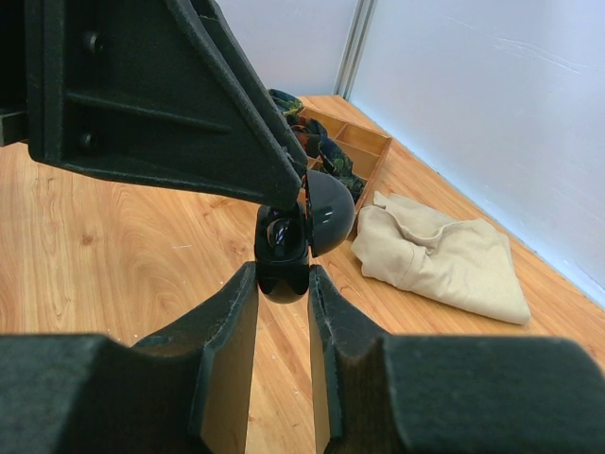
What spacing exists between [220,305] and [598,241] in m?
0.619

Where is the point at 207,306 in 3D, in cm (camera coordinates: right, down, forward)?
(-2.5, 2.2, 9.8)

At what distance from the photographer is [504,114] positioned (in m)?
0.603

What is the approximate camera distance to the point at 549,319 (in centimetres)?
47.0

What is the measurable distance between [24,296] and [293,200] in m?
0.348

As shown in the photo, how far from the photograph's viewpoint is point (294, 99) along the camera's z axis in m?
0.691

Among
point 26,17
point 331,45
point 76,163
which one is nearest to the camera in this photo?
point 26,17

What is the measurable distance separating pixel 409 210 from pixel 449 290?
12.9 cm

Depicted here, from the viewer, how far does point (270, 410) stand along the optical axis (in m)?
0.317

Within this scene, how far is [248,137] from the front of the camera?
125 millimetres

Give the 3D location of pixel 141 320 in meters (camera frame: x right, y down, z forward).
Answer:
(-0.154, 0.093, 0.357)

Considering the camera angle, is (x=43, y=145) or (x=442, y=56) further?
(x=442, y=56)

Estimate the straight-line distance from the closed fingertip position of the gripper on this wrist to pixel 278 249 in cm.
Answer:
2.2

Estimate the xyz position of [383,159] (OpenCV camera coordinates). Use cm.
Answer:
(13.5, -10.5, 59.3)

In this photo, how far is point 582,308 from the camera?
49.7cm

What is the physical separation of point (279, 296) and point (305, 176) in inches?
1.88

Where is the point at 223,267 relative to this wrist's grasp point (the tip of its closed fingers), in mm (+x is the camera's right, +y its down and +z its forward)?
(-82, 30, 279)

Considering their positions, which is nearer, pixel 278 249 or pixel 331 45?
pixel 278 249

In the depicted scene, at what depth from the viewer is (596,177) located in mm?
509

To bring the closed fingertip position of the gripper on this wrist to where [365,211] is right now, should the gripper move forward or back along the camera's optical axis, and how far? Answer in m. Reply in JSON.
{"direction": "forward", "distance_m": 0.310}

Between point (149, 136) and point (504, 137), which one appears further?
point (504, 137)

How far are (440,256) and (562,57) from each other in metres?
0.344

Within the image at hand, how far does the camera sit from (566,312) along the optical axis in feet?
1.593

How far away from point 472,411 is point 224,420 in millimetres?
64

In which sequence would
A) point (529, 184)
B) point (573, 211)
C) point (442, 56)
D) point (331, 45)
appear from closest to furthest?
1. point (573, 211)
2. point (529, 184)
3. point (442, 56)
4. point (331, 45)

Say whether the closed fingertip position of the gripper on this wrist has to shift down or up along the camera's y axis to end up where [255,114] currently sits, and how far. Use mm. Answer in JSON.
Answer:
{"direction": "up", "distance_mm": 56}

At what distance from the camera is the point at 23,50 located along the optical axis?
0.106 m
